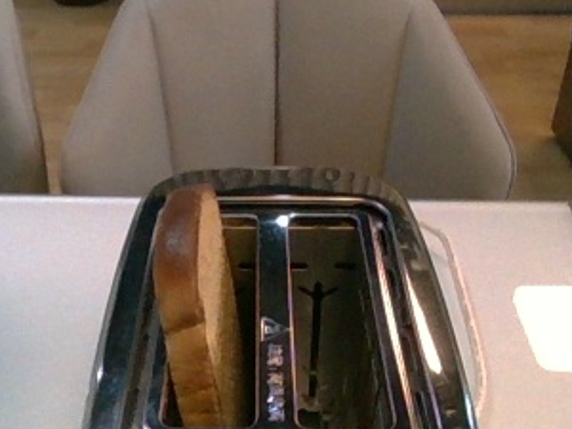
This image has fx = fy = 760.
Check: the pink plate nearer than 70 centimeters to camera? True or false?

not in view

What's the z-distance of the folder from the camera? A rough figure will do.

not visible

The spot at pixel (408, 222) to the bread located at (191, 309), how far? A rough figure will do.

approx. 15 centimeters

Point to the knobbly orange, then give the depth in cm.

not found

Give me the depth of the spot at pixel (239, 212). A rough figure will do.

approx. 42 centimeters

Is the spot at pixel (163, 407) less than 16 centimeters away from where the picture was taken? True or false?

false

